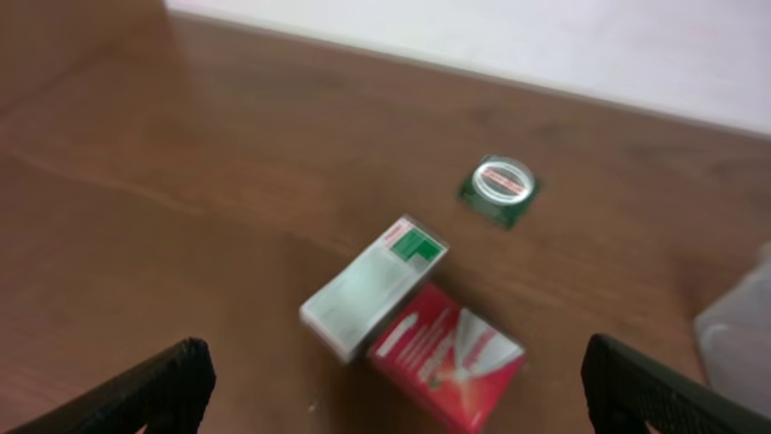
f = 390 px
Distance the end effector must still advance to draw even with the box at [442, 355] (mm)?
132
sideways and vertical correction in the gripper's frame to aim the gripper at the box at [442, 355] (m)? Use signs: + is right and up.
[0.038, -0.133]
